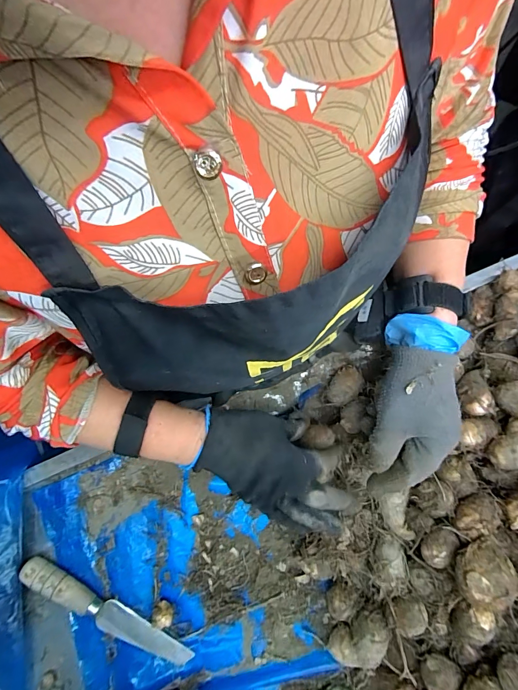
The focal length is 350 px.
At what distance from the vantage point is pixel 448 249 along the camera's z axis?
0.294 m

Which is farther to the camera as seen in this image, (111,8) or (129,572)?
(129,572)

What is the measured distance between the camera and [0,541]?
381 millimetres

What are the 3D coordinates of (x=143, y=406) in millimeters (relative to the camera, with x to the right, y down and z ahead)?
(-104, 55, 315)

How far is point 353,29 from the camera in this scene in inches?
5.49

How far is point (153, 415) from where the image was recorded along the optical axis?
1.014ft

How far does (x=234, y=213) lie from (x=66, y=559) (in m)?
0.451

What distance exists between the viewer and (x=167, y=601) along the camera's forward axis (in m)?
0.395

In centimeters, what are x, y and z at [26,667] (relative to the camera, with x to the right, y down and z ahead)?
(-25.7, 35.8, 38.8)

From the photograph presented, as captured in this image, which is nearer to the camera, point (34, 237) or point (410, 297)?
point (34, 237)

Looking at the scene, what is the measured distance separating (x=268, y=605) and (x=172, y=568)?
11.6cm

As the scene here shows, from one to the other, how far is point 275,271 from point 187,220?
2.26 inches

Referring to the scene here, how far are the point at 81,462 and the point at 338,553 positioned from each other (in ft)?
1.035

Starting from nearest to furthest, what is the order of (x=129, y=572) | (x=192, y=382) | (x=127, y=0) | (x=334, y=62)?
(x=127, y=0) → (x=334, y=62) → (x=192, y=382) → (x=129, y=572)

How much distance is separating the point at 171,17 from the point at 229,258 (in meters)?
0.095

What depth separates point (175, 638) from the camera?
38.9 centimetres

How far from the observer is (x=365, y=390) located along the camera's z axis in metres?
0.415

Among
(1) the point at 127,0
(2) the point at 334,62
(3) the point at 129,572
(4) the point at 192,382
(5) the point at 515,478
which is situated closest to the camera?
(1) the point at 127,0

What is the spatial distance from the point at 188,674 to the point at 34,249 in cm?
46.2

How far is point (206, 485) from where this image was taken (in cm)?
42.0

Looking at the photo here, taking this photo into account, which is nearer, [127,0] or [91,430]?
[127,0]

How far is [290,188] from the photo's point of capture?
0.171 meters

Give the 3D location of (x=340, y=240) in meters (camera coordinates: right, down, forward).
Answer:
(0.046, -0.059, 0.197)
